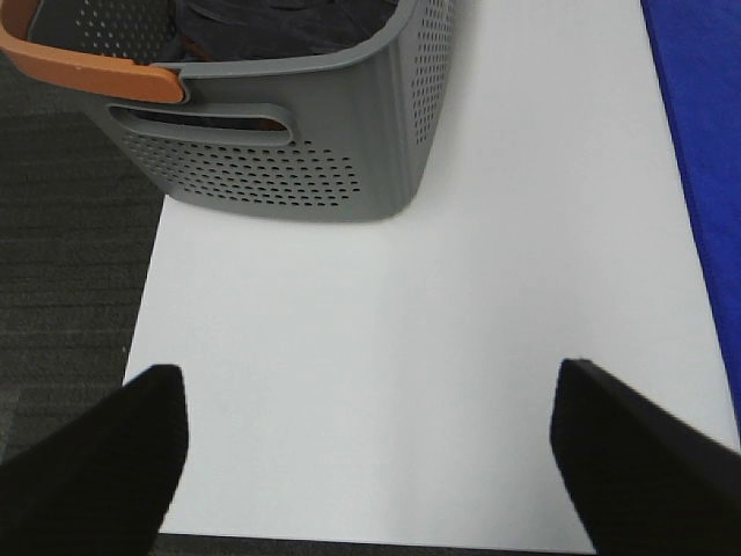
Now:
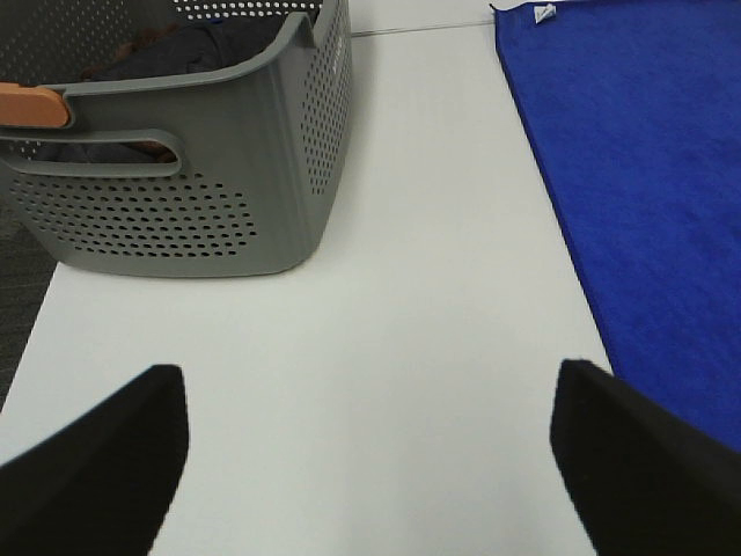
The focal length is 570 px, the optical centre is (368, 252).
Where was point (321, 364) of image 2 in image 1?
[419, 319]
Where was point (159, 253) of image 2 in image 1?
[264, 200]
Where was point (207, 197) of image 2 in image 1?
[315, 160]
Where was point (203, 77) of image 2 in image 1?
[321, 61]
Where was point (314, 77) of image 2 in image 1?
[427, 21]
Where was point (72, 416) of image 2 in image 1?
[194, 351]
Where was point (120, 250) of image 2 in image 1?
[227, 195]
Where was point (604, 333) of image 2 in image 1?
[716, 309]
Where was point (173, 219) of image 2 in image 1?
[279, 176]
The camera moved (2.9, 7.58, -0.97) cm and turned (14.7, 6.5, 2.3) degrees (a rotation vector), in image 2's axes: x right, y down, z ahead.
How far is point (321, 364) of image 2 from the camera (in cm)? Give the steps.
Match in image 1: (419, 319)
Lens distortion: small
Corrected for the turn = (419, 319) rotated by (-14.7, -6.5, -2.3) degrees = (361, 474)
Parallax in y = 474 − 364 = 110 px
Pixels from centre = 474 − 252 = 222 px
Depth = (focal length × move down − pixels from centre × move ahead) ÷ parallax = (570 × 7.58 − 222 × (-0.97)) ÷ 110 = (4320.6 − (-215.34)) ÷ 110 = 4535.94 ÷ 110 = 41.2 cm
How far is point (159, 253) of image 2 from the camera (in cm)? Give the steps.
Match in image 1: (264, 200)
Lens distortion: small
Corrected for the turn = (264, 200) rotated by (-14.7, -6.5, -2.3) degrees = (195, 354)
Parallax in y = 354 − 253 = 101 px
Pixels from centre = 354 − 252 = 102 px
Depth = (focal length × move down − pixels from centre × move ahead) ÷ parallax = (570 × 7.58 − 102 × (-0.97)) ÷ 101 = (4320.6 − (-98.94)) ÷ 101 = 4419.54 ÷ 101 = 43.8 cm
